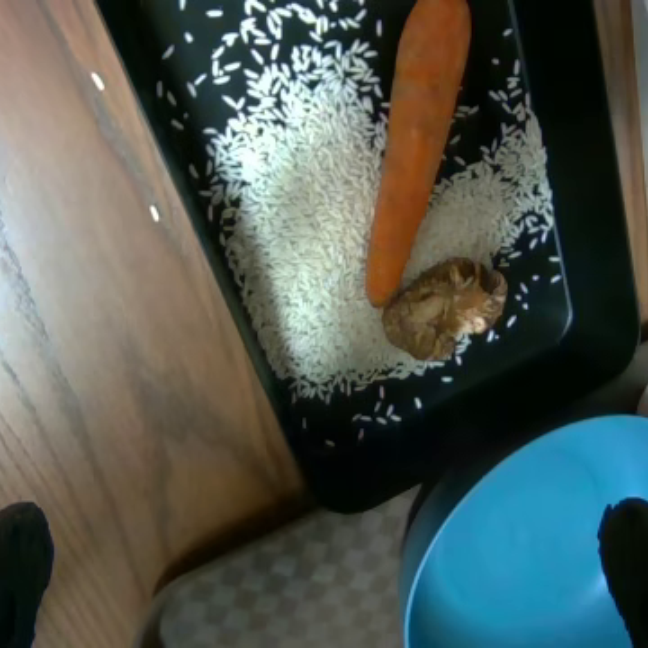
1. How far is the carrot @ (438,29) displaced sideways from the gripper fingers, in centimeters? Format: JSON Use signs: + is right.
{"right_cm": 4.4}
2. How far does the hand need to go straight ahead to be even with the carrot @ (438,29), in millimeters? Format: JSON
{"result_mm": 192}
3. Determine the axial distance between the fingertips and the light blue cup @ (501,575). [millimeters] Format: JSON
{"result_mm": 194}
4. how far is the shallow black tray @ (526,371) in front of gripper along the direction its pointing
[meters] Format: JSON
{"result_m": 0.212}
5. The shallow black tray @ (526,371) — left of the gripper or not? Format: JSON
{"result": false}
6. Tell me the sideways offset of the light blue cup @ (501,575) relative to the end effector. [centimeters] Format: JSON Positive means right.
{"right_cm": 11.1}
